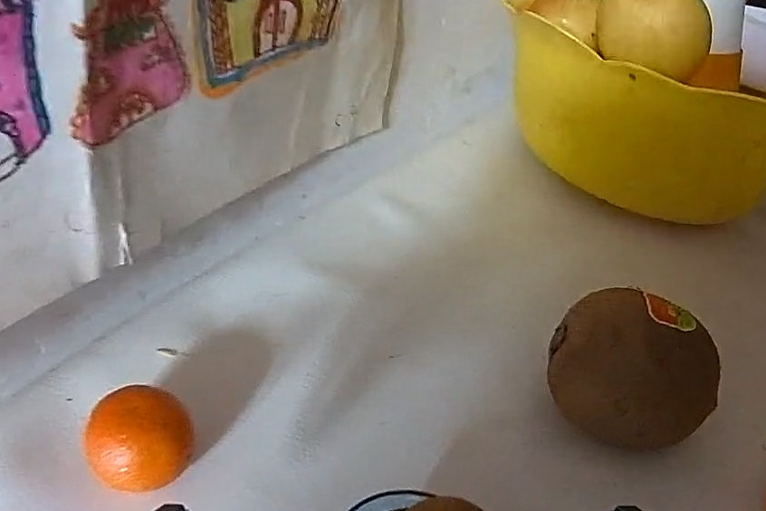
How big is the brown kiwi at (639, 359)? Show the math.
Real span ≈ 5.2 cm
Edge pixels: (600, 439), (668, 302)
Span in the image = √((668 − 600)² + (439 − 302)²) = 153 px
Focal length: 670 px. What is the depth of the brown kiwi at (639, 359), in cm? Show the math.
Distance from the camera = focal length × real span ÷ span in the image = 670 × 5.2 ÷ 153 = 22.8 cm
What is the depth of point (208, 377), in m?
0.233
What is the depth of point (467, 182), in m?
0.362
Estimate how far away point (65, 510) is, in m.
0.182
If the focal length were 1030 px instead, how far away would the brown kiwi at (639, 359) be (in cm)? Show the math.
Distance from the camera = focal length × real span ÷ span in the image = 1030 × 5.2 ÷ 153 = 35.0 cm
